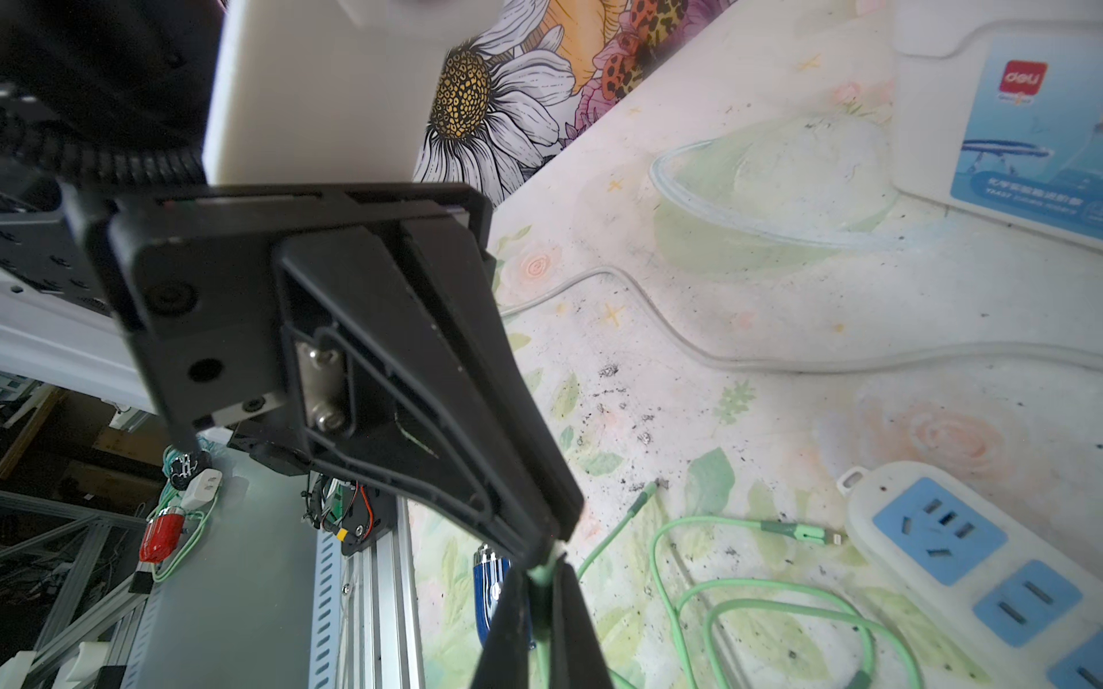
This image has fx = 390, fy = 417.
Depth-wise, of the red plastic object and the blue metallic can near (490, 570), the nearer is the blue metallic can.
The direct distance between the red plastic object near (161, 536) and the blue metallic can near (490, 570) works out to 0.608 m.
